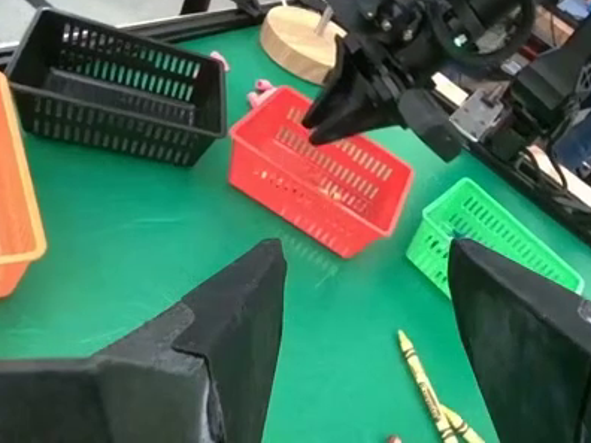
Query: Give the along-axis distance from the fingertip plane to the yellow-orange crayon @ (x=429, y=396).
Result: Roughly 185 millimeters ahead of the tips.
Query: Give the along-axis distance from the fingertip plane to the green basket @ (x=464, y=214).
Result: 371 millimeters ahead.
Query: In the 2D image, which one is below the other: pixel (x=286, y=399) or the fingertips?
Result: In the 2D image, pixel (x=286, y=399) is below the fingertips.
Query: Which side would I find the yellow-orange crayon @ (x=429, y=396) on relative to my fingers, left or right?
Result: Right, as far as I can tell.
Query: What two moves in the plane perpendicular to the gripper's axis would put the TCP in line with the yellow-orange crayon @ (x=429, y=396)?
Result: You'd move 69 millimeters to the right and 217 millimeters down.
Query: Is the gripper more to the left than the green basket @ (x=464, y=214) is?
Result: Yes.
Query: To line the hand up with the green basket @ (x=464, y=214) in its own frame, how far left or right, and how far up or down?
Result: To line the gripper up with the green basket @ (x=464, y=214) in its own frame, it should move 139 millimeters to the right and 153 millimeters down.
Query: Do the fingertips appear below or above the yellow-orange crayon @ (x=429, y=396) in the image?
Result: The fingertips appear above the yellow-orange crayon @ (x=429, y=396) in the image.
